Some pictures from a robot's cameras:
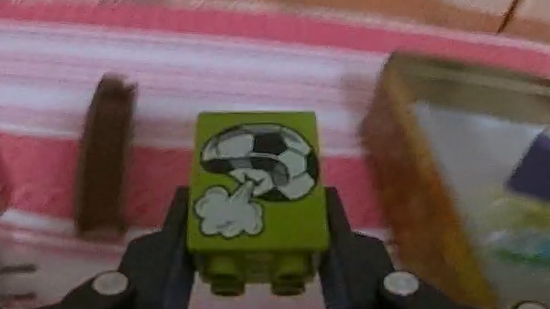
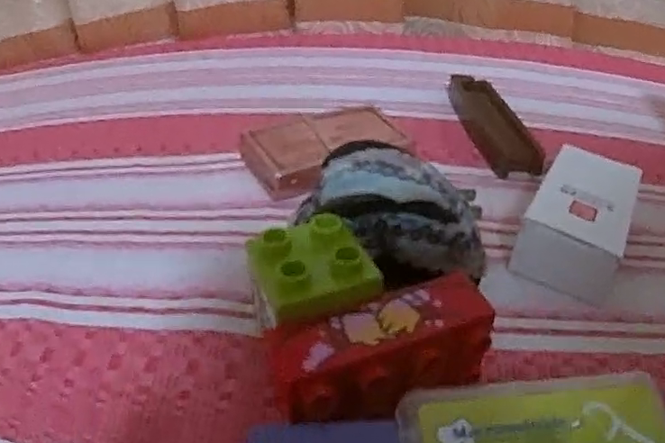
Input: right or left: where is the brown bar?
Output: Right.
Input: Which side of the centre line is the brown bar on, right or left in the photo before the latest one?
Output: Left.
